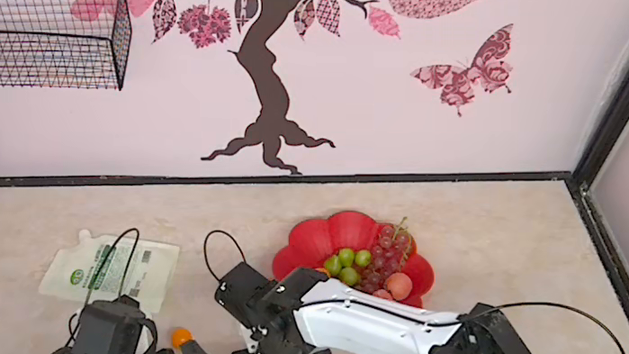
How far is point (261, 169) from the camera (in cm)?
125.6
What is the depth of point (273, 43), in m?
1.067
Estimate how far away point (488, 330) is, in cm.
57.3
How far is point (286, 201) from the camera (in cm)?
121.1
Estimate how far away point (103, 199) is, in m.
1.220
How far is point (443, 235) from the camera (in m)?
1.146
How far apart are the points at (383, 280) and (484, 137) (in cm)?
38.4
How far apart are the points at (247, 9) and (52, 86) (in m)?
0.331
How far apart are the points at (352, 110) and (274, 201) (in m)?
0.217
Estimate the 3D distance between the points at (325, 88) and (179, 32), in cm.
27.3
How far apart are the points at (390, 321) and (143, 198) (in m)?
0.692
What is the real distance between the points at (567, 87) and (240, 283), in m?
0.749
